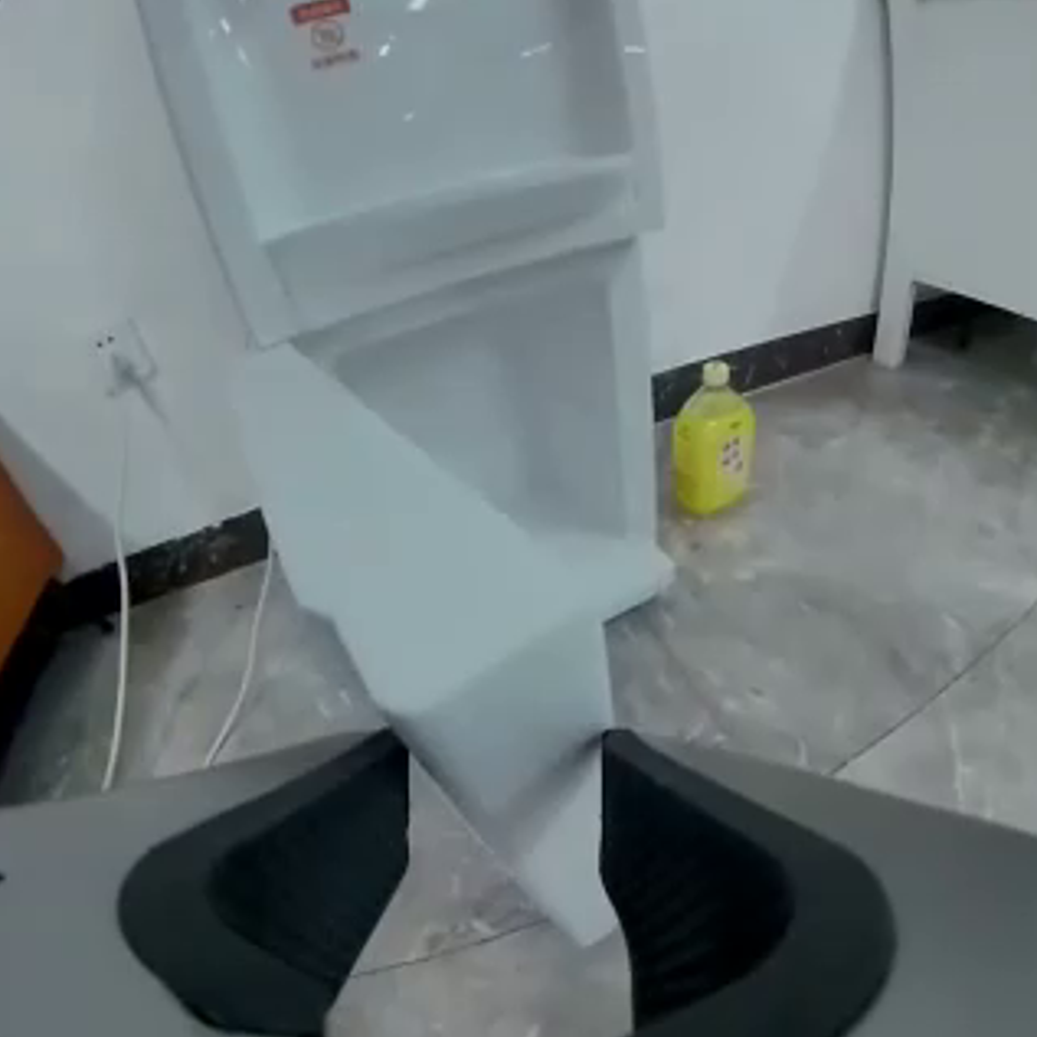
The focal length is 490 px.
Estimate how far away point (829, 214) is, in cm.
74.0
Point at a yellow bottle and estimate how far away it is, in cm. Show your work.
Location: (711, 446)
Endpoints: (713, 361), (713, 515)
Size in the image = 515 - 361 = 154 px
True size ≈ 20.3 cm
Depth = focal length × true size / size in the image = 490 × 20.3 / 154 = 64.6 cm
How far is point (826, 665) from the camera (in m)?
0.439
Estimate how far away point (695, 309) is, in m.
0.771
